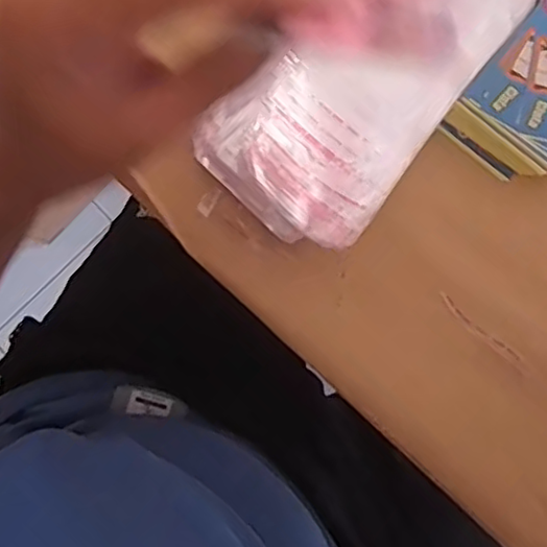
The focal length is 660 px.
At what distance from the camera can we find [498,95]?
1.105 feet

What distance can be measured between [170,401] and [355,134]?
0.266m

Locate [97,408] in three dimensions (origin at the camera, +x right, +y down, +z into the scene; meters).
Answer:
(-0.125, 0.093, 0.508)

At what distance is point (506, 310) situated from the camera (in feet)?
1.187

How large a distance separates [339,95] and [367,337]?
0.439 ft

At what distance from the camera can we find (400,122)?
0.348 meters

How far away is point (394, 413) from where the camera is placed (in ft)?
1.227

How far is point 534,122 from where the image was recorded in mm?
335

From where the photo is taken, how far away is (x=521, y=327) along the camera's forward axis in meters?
0.361

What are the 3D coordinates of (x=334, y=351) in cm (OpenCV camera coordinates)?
(3.4, 4.0, 37.7)

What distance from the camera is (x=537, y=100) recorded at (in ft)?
1.099

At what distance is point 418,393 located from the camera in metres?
0.371

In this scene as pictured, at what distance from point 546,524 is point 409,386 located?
0.320ft

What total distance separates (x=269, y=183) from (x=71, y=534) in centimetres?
19.0

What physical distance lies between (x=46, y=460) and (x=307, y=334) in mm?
150

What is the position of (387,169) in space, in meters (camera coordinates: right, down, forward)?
(0.061, -0.057, 0.346)

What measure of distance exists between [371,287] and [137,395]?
22.7 centimetres

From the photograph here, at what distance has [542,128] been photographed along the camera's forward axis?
0.336 metres
